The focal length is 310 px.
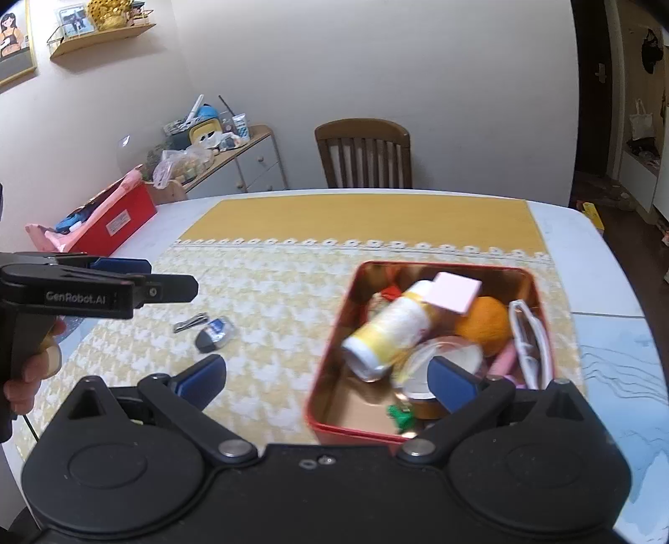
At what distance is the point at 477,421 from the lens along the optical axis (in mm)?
65

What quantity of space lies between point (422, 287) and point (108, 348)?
0.45 metres

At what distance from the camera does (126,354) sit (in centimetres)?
37.3

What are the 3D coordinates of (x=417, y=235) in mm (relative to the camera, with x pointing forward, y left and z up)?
(448, -133, 76)

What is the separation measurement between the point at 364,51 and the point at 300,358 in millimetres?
1124

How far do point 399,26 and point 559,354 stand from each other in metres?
1.14

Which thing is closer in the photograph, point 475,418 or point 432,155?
point 475,418

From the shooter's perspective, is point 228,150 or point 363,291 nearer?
point 363,291

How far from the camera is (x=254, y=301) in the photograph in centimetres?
40.8

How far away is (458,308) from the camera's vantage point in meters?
0.24

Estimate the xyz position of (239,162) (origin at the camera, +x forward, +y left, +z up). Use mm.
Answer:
(1051, 327, 458)

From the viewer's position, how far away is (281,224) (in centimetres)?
55.4

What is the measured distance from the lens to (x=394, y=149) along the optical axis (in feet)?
3.31

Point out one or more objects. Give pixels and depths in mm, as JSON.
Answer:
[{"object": "round metal tin", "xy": [417, 371], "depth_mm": 238}, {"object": "cluttered sideboard", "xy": [234, 146], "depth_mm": 1085}, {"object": "white-and-yellow bottle", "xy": [393, 327], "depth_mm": 262}, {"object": "nail clipper", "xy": [190, 323], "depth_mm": 392}, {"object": "red box", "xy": [112, 221], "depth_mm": 663}, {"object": "red tin", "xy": [332, 351], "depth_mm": 254}]

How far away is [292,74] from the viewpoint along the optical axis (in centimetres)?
104.1

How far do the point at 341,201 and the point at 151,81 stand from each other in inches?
41.95

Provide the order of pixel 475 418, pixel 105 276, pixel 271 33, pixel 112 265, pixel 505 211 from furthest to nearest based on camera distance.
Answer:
pixel 271 33 → pixel 505 211 → pixel 112 265 → pixel 105 276 → pixel 475 418

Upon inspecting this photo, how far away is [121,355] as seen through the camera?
0.37m
